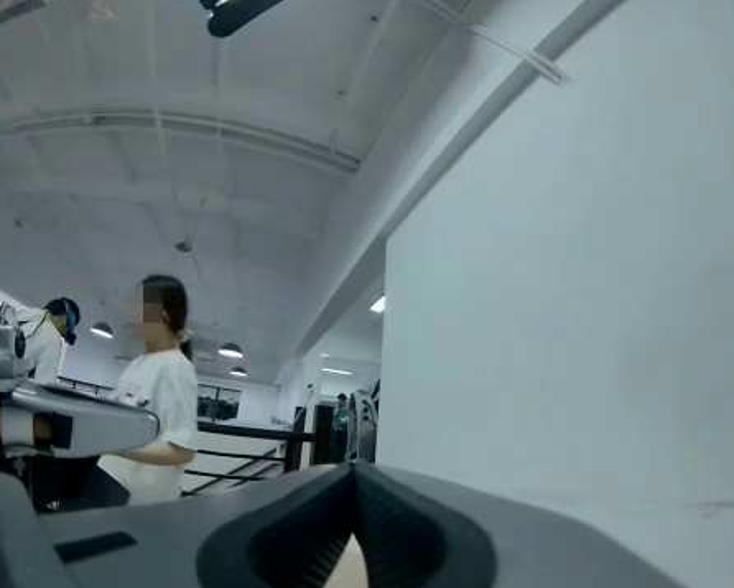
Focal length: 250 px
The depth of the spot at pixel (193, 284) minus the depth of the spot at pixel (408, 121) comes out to 3.01 m.
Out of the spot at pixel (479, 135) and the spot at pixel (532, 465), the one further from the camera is the spot at pixel (479, 135).
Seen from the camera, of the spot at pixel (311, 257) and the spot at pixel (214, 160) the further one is the spot at pixel (311, 257).
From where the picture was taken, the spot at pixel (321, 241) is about 3.27 m away.
